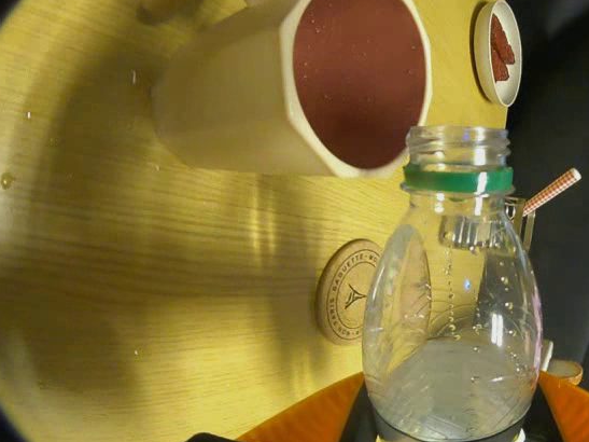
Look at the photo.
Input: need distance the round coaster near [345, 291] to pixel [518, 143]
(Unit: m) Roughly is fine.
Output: approx 0.55 metres
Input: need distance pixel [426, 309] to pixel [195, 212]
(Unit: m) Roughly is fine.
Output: approx 0.13 metres
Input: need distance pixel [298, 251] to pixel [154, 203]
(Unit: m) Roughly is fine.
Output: approx 0.10 metres
